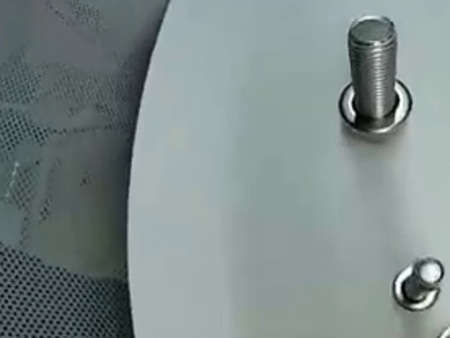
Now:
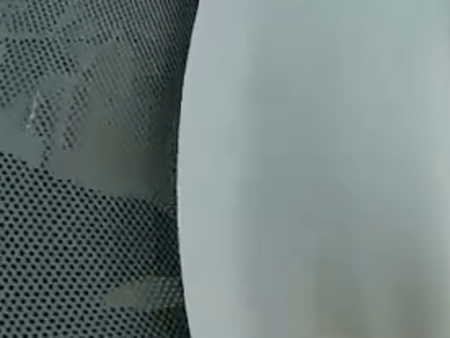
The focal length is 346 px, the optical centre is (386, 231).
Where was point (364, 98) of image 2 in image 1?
[268, 178]
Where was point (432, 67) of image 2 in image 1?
[324, 144]
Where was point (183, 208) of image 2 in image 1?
[137, 277]
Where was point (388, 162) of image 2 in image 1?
[289, 231]
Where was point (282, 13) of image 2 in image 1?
[207, 107]
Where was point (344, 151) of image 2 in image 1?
[254, 224]
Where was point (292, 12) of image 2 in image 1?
[214, 105]
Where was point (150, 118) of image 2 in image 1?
[110, 201]
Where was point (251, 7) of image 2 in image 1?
[183, 102]
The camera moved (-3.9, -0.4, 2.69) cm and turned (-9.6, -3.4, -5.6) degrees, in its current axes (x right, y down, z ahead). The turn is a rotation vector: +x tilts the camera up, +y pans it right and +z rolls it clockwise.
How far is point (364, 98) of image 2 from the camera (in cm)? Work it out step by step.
Match in image 1: (268, 178)
Lens distortion: too large to triangulate
Depth by eye ≈ 14.8 cm
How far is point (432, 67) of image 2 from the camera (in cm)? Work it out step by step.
Match in image 1: (324, 144)
Lens distortion: too large to triangulate
Depth by eye ≈ 14.8 cm
